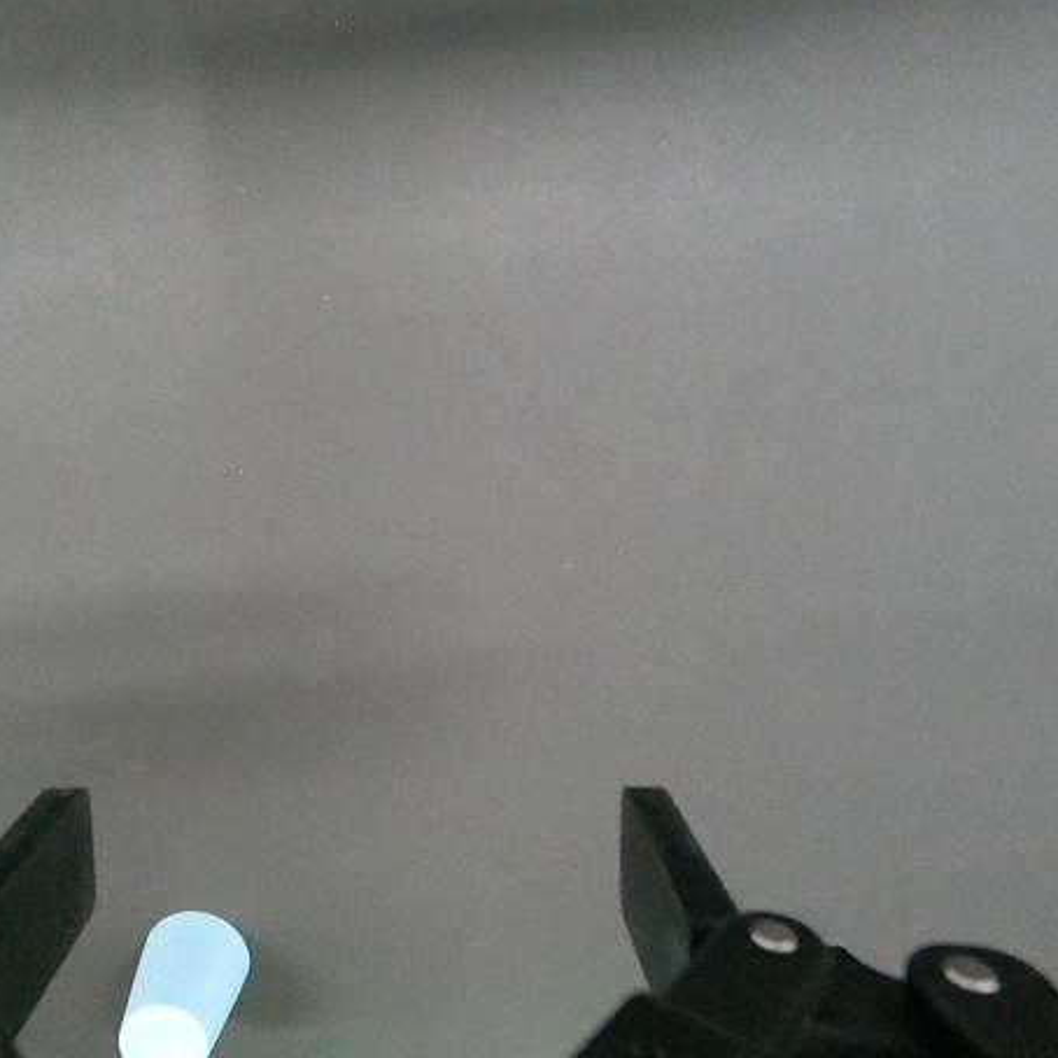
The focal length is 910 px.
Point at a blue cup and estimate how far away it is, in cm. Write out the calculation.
Pixel: (182, 989)
Endpoints: (134, 974), (233, 1008)
Span in the image = √((233 − 134)² + (1008 − 974)²) = 105 px
Physical span ≈ 6.9 cm
Depth = focal length × physical span / span in the image = 910 × 6.9 / 105 = 59.8 cm
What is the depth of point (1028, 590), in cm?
57.6
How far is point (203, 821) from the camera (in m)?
0.624
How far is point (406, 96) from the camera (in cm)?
52.8
